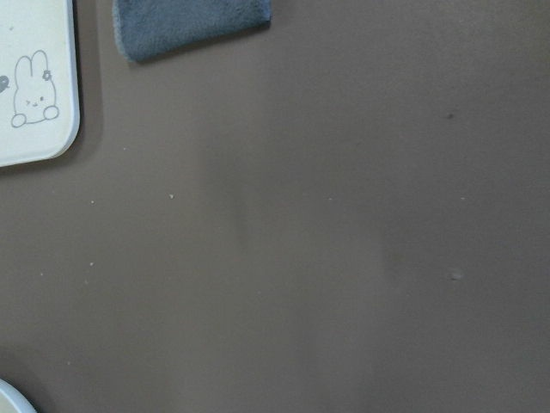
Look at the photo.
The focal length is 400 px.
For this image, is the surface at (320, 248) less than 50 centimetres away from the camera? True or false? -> True.
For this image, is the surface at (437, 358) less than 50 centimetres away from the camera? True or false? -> True.
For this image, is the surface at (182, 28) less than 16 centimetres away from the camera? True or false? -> False.
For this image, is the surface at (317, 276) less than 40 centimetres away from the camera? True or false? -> True.
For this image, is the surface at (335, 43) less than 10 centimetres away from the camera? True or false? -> False.
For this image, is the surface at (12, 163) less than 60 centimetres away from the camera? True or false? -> True.
